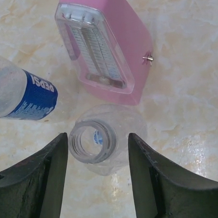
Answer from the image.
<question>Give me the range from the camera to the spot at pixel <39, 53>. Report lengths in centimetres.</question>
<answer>I'd estimate 37.3 cm.</answer>
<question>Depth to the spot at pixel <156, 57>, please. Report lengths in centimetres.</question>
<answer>Somewhere near 33.4 cm.</answer>
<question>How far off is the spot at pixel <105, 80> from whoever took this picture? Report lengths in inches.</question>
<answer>I'd say 10.8 in.</answer>
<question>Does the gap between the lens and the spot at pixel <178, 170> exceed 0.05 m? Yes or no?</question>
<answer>yes</answer>
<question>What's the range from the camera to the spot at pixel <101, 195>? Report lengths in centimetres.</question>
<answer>It's roughly 33.0 cm from the lens.</answer>
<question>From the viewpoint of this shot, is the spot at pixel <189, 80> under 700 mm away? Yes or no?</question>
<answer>yes</answer>
